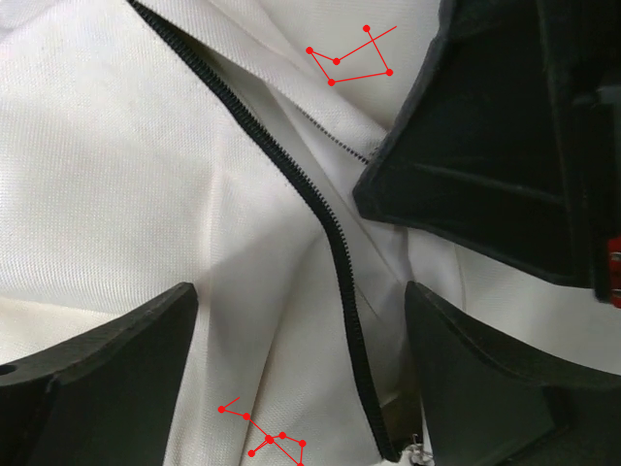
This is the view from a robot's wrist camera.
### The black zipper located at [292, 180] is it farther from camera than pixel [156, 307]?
Yep

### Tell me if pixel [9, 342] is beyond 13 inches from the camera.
Nope

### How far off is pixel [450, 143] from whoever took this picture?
Approximately 4.1 inches

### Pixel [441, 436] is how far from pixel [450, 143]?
Approximately 2.9 inches

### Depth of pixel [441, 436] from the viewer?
Approximately 4.1 inches

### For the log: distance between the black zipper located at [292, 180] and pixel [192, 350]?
Approximately 2.9 inches

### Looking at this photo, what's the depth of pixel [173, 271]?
Approximately 6.3 inches

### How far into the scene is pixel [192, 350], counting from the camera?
Approximately 6.3 inches

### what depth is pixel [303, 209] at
Approximately 6.0 inches

